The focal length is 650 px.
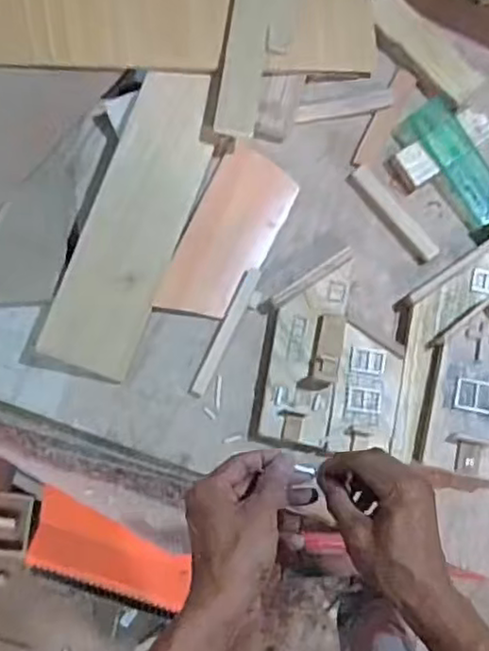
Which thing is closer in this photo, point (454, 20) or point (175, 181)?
point (175, 181)

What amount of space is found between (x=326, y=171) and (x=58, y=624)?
1039mm

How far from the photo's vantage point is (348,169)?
705mm

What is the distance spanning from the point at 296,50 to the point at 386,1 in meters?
0.117

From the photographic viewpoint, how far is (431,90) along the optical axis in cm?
71.3

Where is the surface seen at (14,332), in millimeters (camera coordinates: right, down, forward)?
(-219, 9, 657)

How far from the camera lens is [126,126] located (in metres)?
0.678

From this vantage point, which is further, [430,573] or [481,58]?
[481,58]

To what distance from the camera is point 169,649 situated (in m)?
0.397

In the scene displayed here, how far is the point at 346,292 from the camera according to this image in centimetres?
65.5

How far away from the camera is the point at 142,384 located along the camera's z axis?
64.9 centimetres

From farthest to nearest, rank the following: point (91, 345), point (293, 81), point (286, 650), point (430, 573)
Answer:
point (286, 650)
point (293, 81)
point (91, 345)
point (430, 573)

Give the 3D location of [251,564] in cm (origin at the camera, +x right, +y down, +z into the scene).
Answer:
(0.5, 16.5, 43.8)

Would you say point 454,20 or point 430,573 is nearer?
point 430,573

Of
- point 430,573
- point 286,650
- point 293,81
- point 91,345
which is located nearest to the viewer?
point 430,573

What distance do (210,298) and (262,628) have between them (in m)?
0.887

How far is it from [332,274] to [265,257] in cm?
7.0

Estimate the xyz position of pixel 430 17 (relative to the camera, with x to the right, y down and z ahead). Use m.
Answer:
(0.210, -0.343, 0.749)

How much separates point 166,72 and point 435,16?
1.030ft

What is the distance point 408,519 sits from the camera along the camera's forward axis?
441 millimetres

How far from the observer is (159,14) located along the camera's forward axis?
0.684 metres

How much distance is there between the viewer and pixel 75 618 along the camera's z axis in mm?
1273

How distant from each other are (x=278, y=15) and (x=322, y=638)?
1.109m
